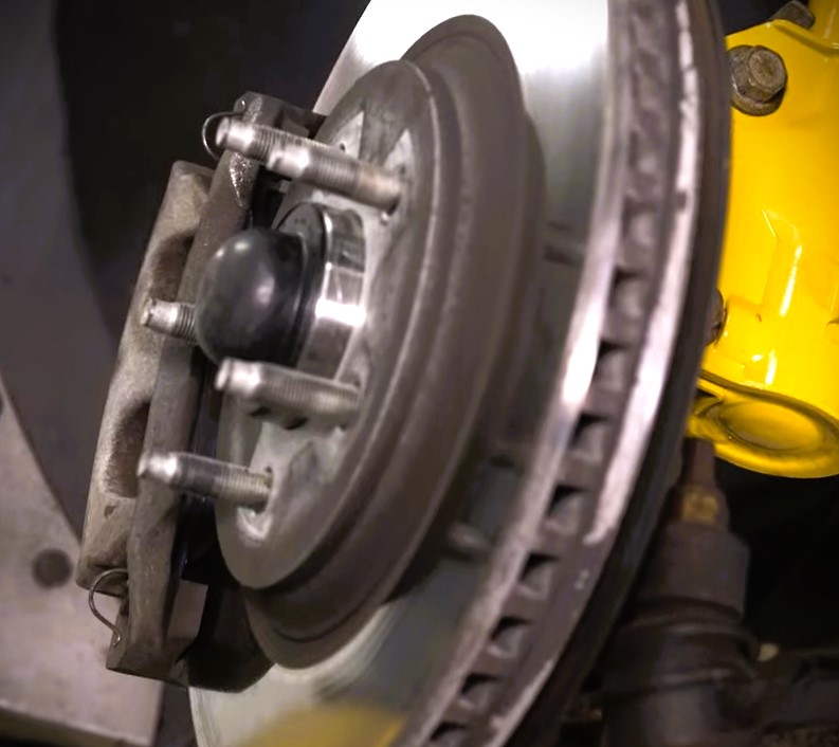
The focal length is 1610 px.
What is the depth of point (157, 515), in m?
0.51
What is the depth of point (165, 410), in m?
0.53
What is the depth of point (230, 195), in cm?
54.1
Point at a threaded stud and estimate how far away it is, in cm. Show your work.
Position in the image: (289, 390)
Endpoints: (218, 372), (359, 407)
Size in pixels = sqrt((359 - 218)^2 + (407 - 372)^2) = 145 px
Real size ≈ 3.9 cm
Distance from the camera = focal length * real size / size in pixels = 1610 * 3.9 / 145 = 43.3 cm
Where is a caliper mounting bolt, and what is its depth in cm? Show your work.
Position in the image: (757, 79)
Endpoints: (751, 47), (762, 115)
Size in pixels = sqrt((762 - 751)^2 + (115 - 47)^2) = 69 px
Real size ≈ 2.3 cm
Distance from the camera = focal length * real size / size in pixels = 1610 * 2.3 / 69 = 53.7 cm
